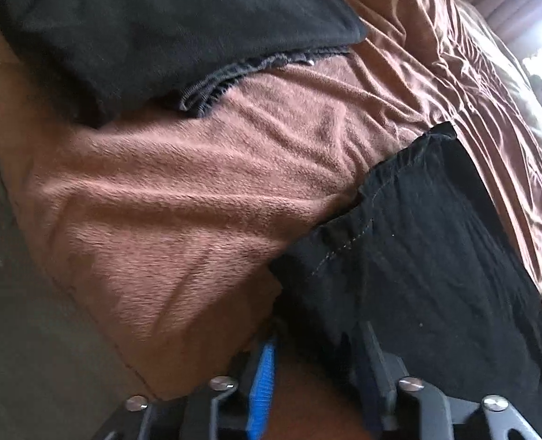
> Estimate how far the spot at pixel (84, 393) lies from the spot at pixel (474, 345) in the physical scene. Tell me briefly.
Best guess: 24.5cm.
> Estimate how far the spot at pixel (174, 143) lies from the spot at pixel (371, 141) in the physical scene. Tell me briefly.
Best guess: 15.2cm.
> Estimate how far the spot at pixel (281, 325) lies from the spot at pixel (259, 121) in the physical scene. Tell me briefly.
Best guess: 11.2cm.
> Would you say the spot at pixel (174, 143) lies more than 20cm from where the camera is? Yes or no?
No.
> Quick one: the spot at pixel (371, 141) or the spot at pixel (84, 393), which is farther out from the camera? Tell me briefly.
the spot at pixel (371, 141)
